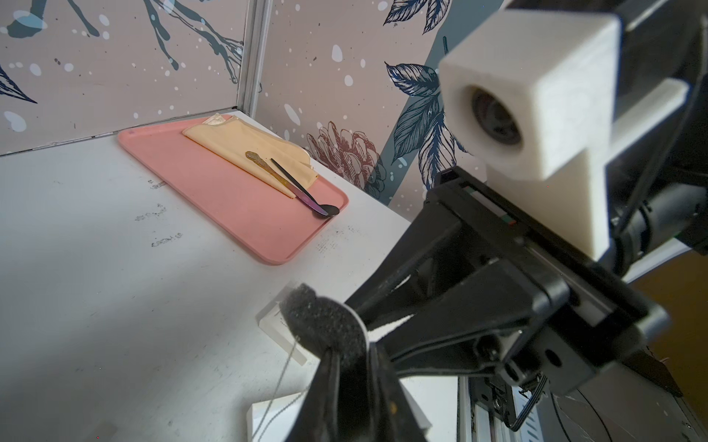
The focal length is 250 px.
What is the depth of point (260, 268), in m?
0.379
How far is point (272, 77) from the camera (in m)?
0.700
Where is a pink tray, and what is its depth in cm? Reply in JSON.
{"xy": [271, 223], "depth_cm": 44.8}
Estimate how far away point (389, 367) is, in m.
0.082
